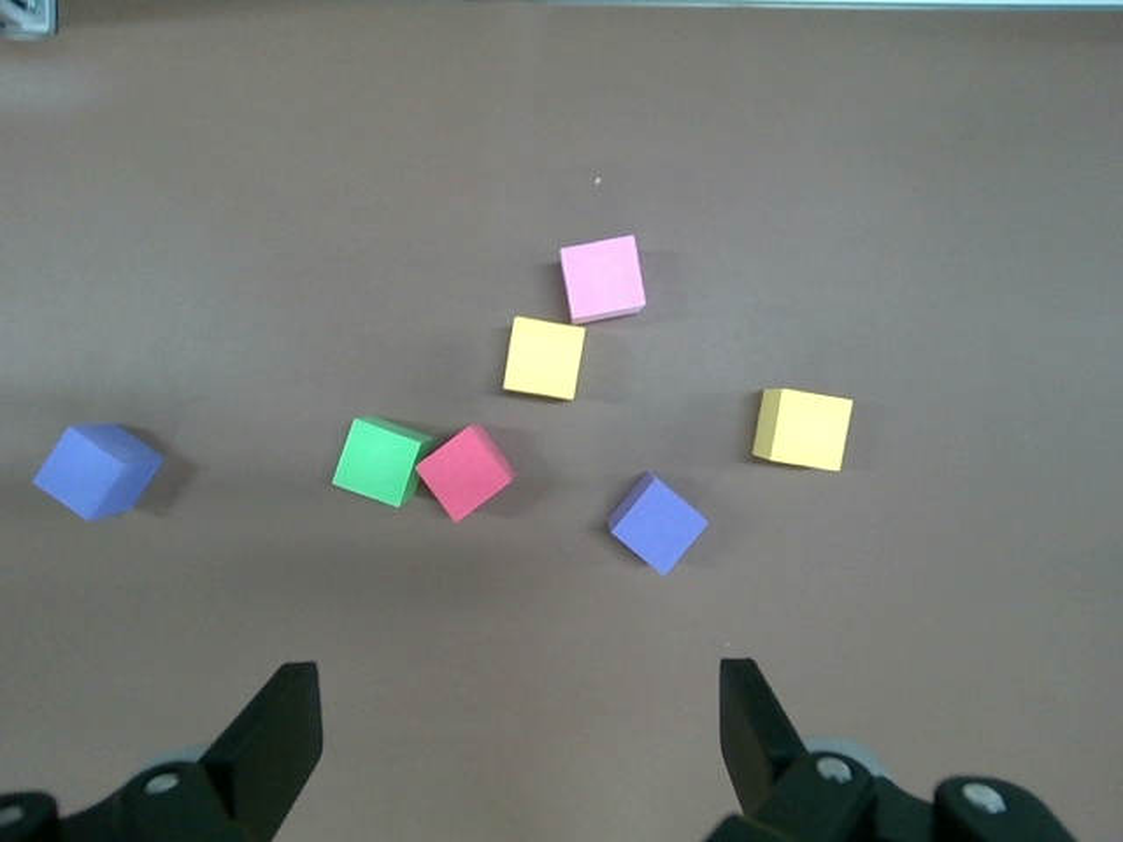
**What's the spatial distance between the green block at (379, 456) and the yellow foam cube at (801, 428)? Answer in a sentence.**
The distance separating the green block at (379, 456) and the yellow foam cube at (801, 428) is roughly 356 millimetres.

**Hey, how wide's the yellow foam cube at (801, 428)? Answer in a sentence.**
Side to side, the width of the yellow foam cube at (801, 428) is about 73 millimetres.

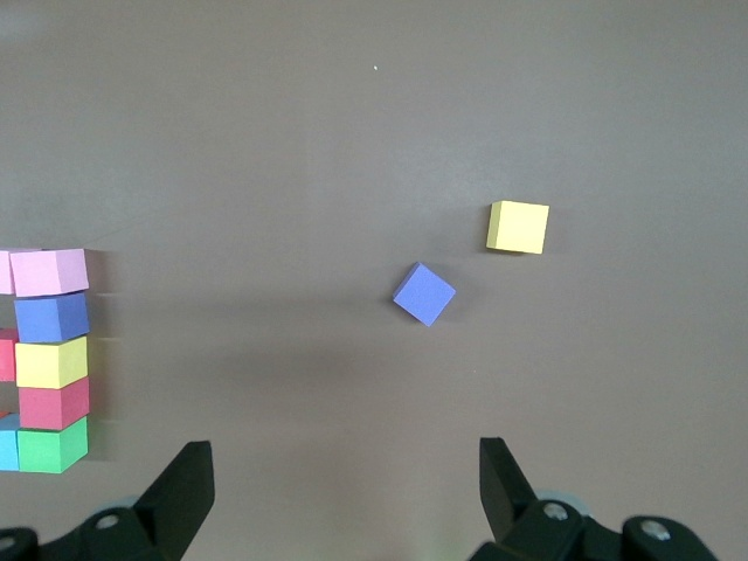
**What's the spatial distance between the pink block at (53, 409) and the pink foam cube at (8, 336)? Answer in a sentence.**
The distance separating the pink block at (53, 409) and the pink foam cube at (8, 336) is roughly 128 millimetres.

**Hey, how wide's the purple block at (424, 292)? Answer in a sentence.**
Side to side, the width of the purple block at (424, 292) is about 64 millimetres.

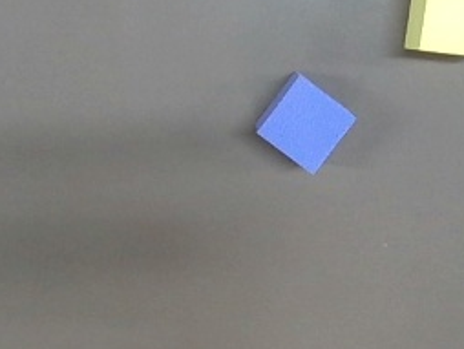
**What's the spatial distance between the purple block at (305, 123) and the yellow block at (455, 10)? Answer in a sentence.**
The distance separating the purple block at (305, 123) and the yellow block at (455, 10) is roughly 150 millimetres.

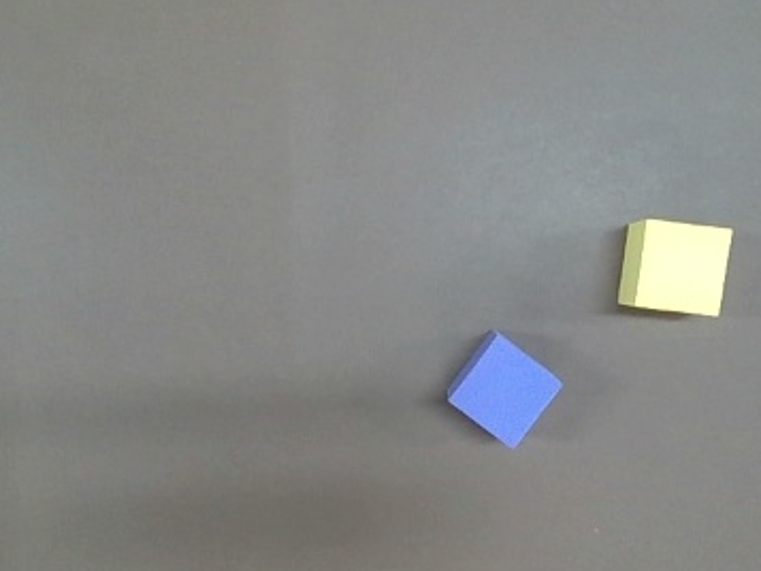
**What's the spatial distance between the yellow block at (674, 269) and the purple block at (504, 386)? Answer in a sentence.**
The distance separating the yellow block at (674, 269) and the purple block at (504, 386) is roughly 145 millimetres.

